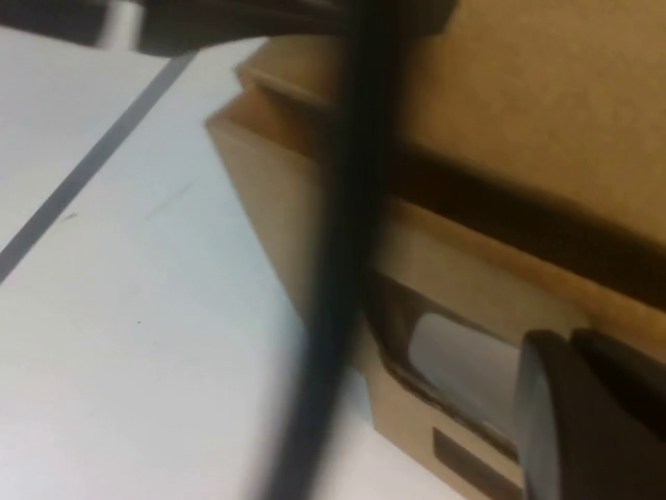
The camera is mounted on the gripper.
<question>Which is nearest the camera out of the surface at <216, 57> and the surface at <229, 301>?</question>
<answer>the surface at <229, 301></answer>
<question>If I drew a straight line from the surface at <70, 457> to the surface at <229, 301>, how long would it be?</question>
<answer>161 mm</answer>
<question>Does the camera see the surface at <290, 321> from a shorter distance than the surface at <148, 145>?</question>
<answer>yes</answer>
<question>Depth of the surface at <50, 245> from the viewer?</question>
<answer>603 mm</answer>
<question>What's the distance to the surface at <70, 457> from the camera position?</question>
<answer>461 mm</answer>
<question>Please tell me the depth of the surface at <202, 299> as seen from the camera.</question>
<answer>517 mm</answer>
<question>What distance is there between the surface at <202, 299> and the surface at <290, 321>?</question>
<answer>86 mm</answer>
